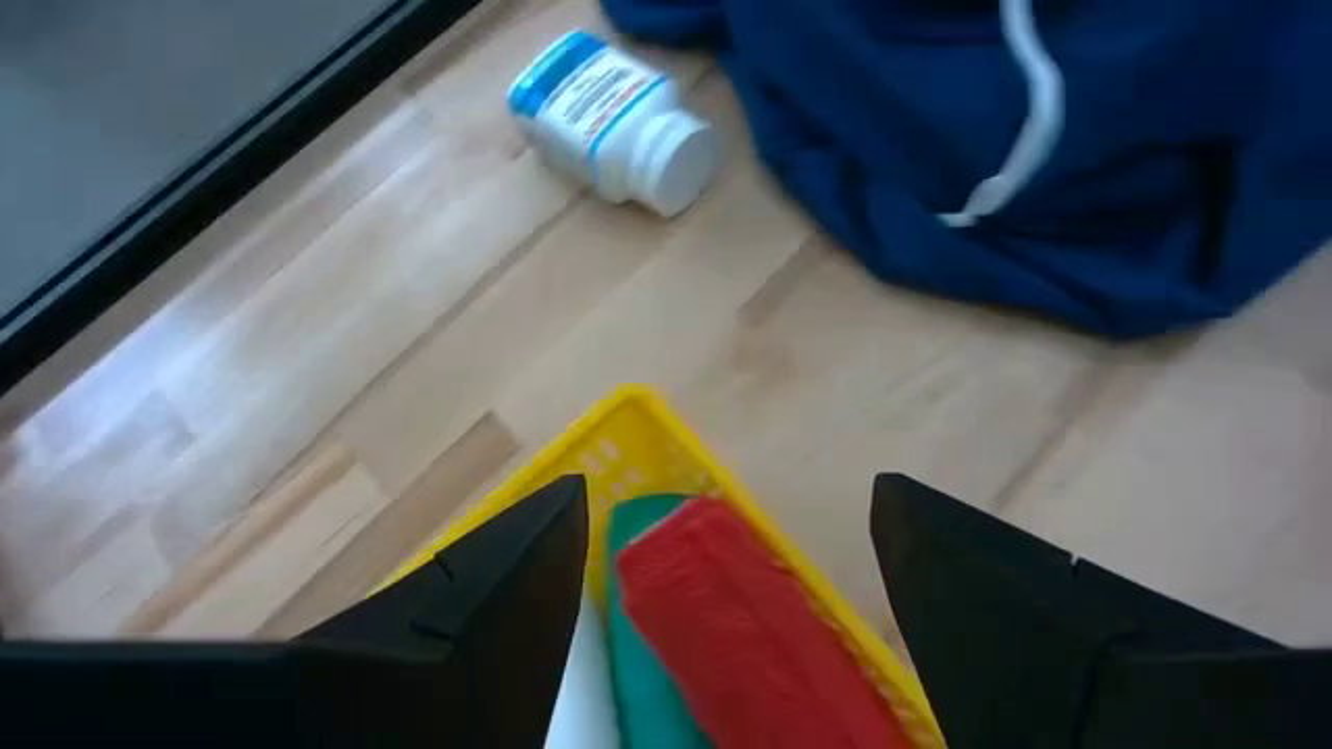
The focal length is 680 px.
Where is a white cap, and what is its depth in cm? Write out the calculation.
Position in the image: (677, 148)
Opposite edges: (650, 207), (695, 117)
Apparent size = √((695 - 650)² + (207 - 117)²) = 101 px
True size ≈ 3.8 cm
Distance = focal length · true size / apparent size = 680 · 3.8 / 101 = 25.6 cm
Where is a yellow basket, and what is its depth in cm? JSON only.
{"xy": [627, 446], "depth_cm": 21.6}
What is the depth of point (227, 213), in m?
0.33
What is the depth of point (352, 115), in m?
0.34
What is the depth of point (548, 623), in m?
0.08
